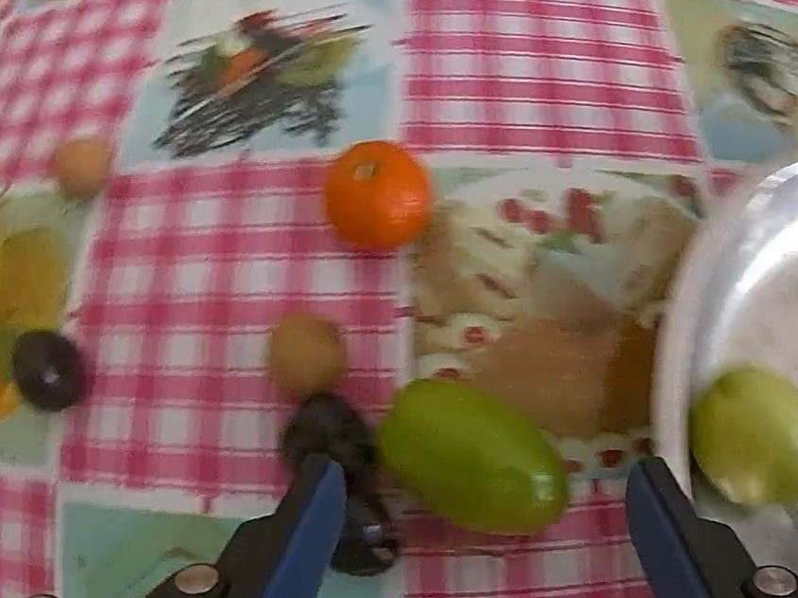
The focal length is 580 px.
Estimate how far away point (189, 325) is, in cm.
18.7
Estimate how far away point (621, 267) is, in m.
0.208
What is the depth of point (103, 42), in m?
0.231
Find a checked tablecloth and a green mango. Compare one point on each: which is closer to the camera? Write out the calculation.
Checked tablecloth: pixel (536, 53), depth ≈ 24.2 cm
Green mango: pixel (475, 456), depth ≈ 15.0 cm
Compare the depths: 15.0 < 24.2
Closer to the camera: green mango
